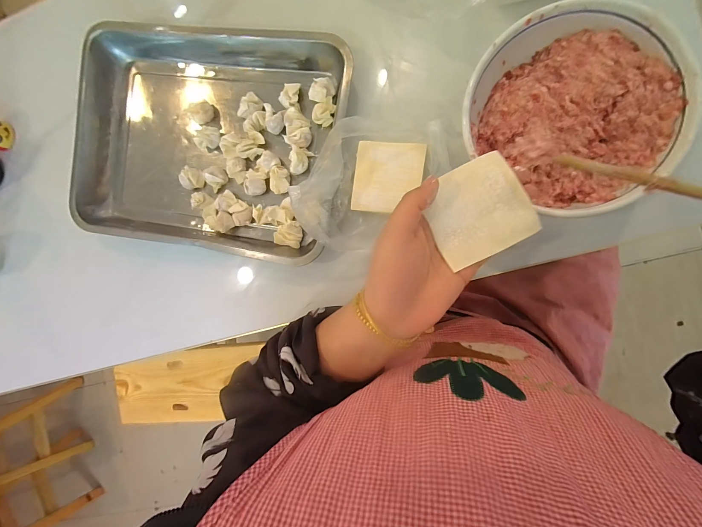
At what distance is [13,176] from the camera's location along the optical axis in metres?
0.467

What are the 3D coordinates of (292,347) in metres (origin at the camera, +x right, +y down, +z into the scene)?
(-0.056, 0.081, 0.286)

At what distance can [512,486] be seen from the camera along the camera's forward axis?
0.163 meters

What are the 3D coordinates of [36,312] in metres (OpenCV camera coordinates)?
(-0.549, 0.086, 0.518)

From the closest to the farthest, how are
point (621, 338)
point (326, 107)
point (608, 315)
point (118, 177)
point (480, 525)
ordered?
point (480, 525) < point (326, 107) < point (118, 177) < point (608, 315) < point (621, 338)

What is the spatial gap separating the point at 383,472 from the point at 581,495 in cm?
10.6

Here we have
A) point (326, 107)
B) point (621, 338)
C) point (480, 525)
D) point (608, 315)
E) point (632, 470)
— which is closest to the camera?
point (480, 525)

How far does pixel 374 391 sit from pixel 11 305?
0.642 metres

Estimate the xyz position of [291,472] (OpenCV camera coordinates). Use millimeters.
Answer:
(-36, 128, 181)

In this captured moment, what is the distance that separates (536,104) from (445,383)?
27.7 cm

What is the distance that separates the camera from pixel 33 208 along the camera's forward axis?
472 mm

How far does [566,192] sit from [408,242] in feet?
0.625

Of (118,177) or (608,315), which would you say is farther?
(608,315)

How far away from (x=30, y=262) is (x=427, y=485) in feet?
2.180

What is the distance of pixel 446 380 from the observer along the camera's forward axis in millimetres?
237

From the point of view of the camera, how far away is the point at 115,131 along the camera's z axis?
0.426 metres

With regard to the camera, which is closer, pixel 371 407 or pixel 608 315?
pixel 371 407

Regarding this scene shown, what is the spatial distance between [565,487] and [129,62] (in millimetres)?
636

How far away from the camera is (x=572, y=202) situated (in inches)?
11.47

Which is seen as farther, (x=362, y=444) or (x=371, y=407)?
(x=371, y=407)

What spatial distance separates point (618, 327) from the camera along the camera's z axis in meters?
0.977

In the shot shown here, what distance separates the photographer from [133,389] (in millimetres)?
751

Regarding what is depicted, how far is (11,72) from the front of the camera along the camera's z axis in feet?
1.370
